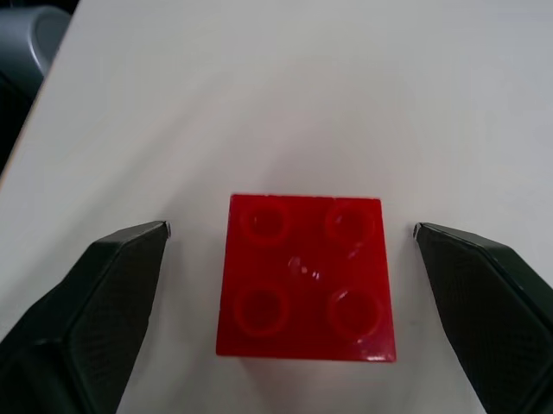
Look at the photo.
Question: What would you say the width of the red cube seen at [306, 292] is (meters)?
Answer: About 0.033m.

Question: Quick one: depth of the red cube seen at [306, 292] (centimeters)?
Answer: 6.8cm from the camera.

